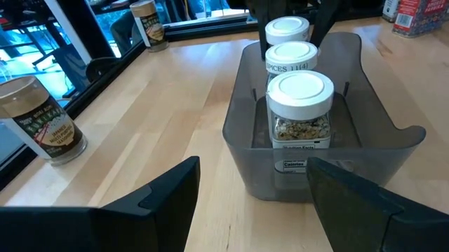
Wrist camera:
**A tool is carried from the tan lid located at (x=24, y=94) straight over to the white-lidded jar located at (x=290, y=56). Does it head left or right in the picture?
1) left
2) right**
2

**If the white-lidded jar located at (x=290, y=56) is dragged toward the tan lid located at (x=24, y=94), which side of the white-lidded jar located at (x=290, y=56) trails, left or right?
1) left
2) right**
2

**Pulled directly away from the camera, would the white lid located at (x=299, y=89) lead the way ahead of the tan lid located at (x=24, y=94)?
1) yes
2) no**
2

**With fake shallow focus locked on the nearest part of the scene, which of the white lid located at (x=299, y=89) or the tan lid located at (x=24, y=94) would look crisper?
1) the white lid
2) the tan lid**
1

